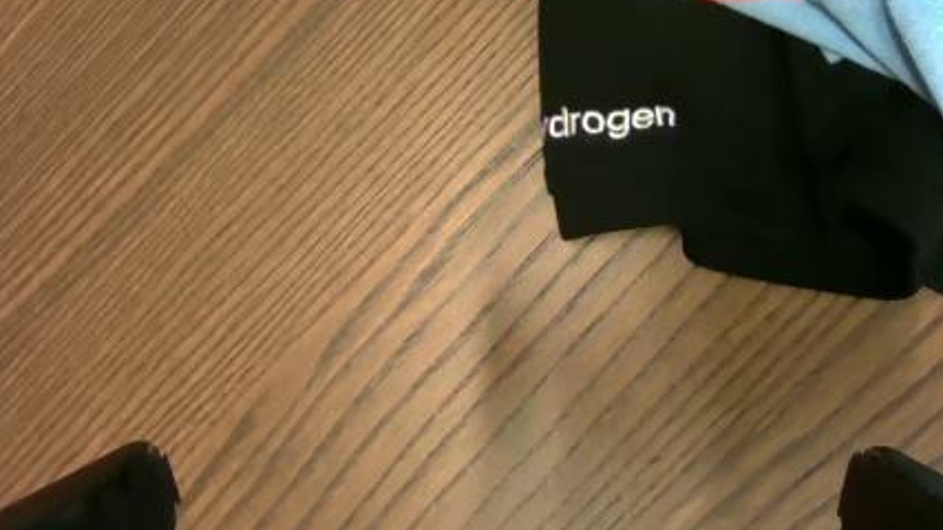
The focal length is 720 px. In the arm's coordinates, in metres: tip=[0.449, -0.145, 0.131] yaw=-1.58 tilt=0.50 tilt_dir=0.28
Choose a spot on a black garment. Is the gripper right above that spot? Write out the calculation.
Black garment: at (789, 157)
Where the gripper would land: (573, 350)
Error right in the picture ≈ 0.064 m
Error up in the picture ≈ 0.060 m
Picture right, in the arm's axes = (cos(yaw), sin(yaw)) = (cos(-1.58), sin(-1.58)) = (-0.009, -1.000)
Picture up, in the arm's axes = (-sin(yaw), cos(yaw)) = (1.000, -0.009)
Move = error right × picture right + error up × picture up = 0.064 × (-0.009, -1.000) + 0.060 × (1.000, -0.009) = (0.059, -0.065) m
New position = tip + move = (0.449, -0.145) + (0.059, -0.065) = (0.508, -0.210) m
Length of the move = √(0.059² + (-0.065)²) = 0.088 m
Lined up (within 0.02 m)? 0.088 ≥ 0.02, so no
